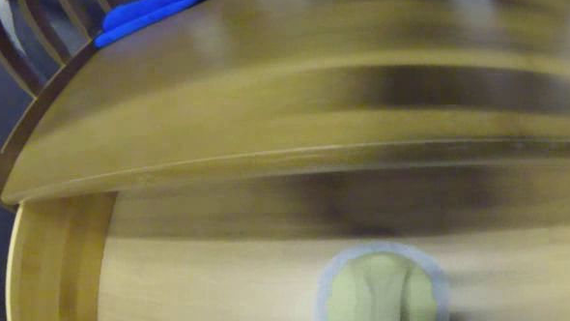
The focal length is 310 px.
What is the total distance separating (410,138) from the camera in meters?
0.080

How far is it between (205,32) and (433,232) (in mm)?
200

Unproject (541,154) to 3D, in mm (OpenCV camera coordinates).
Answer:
(71, -5, 67)

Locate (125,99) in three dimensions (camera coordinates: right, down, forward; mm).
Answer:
(-95, -44, 159)

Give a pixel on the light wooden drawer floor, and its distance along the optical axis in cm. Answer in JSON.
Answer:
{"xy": [518, 311], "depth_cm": 11.5}

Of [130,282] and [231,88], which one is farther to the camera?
[130,282]

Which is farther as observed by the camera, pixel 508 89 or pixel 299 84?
pixel 299 84

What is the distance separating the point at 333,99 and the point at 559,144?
7.3 cm

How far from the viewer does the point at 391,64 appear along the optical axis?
10.3 cm

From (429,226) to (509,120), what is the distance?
0.109m

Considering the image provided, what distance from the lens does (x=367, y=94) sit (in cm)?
9.6

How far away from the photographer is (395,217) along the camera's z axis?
0.174m

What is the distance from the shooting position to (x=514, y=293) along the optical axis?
0.122 meters

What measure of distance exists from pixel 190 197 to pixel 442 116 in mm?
202

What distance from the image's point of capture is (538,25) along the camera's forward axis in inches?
4.01

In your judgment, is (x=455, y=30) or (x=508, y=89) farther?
(x=455, y=30)

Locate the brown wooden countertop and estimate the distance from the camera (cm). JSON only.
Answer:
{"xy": [364, 79], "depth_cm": 10.1}

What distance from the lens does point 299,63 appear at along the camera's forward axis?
119mm

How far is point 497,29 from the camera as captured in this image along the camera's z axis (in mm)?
104
